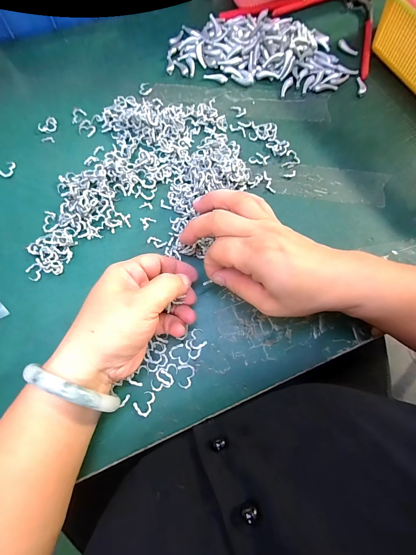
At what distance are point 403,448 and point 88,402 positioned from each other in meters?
0.189

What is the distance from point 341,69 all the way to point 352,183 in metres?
0.161

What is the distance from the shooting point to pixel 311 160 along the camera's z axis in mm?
323

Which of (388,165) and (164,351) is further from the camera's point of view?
(388,165)

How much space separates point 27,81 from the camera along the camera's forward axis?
34.0 cm

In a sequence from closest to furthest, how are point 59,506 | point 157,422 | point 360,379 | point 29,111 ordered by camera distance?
1. point 59,506
2. point 157,422
3. point 29,111
4. point 360,379

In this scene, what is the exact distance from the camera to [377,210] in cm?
30.8

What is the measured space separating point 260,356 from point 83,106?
0.351 metres

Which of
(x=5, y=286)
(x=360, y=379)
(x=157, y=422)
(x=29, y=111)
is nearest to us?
(x=157, y=422)

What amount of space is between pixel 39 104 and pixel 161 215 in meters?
0.215

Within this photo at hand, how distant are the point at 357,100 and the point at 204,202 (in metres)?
0.266

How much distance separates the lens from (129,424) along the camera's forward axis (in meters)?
0.223

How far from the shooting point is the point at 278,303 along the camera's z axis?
0.209m

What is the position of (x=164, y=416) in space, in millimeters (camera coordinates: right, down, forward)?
(-37, 119, 229)

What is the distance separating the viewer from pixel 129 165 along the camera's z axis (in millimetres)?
299

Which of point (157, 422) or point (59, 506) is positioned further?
point (157, 422)

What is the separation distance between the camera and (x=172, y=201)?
0.945 feet

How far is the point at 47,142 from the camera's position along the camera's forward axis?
0.311 metres

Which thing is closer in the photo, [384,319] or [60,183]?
[384,319]

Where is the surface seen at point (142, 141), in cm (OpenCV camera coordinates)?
(-7.6, -15.4, 31.6)

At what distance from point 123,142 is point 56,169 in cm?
8.0

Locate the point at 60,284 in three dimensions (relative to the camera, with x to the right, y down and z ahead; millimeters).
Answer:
(-146, 8, 262)

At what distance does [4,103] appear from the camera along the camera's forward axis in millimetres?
328
